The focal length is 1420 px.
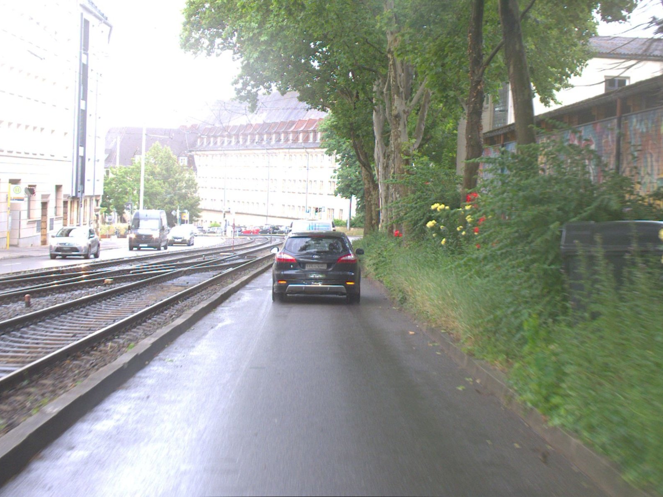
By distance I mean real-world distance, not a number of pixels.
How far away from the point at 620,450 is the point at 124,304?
774 inches

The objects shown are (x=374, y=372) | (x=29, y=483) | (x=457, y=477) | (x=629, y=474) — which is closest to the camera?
(x=629, y=474)

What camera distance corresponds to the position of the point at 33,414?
1253 centimetres

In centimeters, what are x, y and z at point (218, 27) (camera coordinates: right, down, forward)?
(-600, -1160, 7508)

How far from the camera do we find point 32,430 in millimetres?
11510

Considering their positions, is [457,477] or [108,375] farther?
[108,375]

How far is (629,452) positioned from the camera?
8.40 metres

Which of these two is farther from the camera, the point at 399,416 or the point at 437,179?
the point at 437,179

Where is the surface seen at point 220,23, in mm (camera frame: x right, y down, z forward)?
(-6045, -12179, 77303)

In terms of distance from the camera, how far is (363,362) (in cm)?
1723

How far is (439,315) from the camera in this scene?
22.2 meters

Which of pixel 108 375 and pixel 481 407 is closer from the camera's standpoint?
pixel 481 407

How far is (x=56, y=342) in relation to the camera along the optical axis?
1963 cm

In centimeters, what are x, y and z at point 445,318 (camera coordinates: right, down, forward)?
(154, 93, 1917)

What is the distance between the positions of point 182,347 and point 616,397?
906cm

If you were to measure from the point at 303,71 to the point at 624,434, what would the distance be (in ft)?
215

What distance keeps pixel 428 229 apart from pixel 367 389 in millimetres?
16902

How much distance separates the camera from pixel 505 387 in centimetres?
1380

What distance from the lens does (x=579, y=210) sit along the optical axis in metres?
15.5

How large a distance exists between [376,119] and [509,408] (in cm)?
5717

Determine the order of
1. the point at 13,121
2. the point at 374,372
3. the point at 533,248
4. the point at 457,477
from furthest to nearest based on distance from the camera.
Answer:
the point at 13,121 > the point at 533,248 > the point at 374,372 > the point at 457,477

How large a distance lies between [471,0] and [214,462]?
87.2ft

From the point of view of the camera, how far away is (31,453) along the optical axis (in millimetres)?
9551
